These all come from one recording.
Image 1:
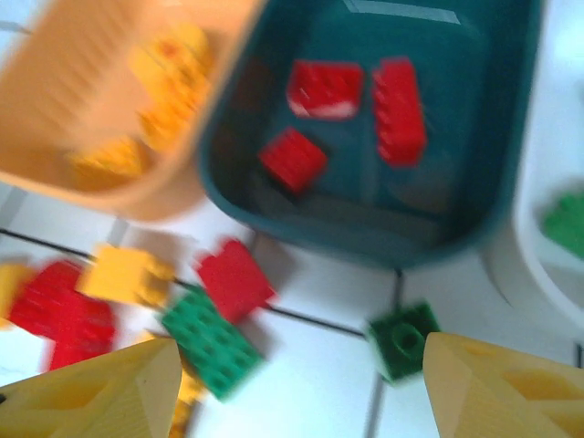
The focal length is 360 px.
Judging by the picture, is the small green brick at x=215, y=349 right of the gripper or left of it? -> Left
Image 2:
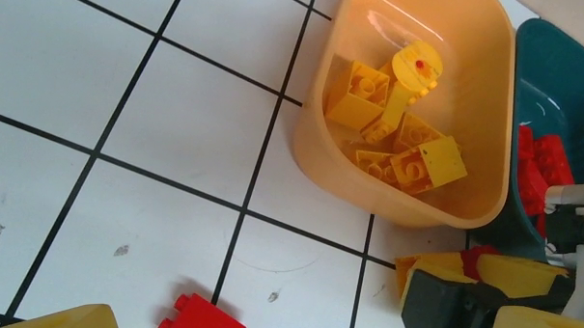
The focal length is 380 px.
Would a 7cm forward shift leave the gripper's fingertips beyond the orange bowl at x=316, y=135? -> No
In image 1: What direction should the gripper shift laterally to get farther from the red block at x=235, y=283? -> Right
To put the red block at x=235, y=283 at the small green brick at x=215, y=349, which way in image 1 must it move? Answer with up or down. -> Down
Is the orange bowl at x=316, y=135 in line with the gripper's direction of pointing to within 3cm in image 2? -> Yes
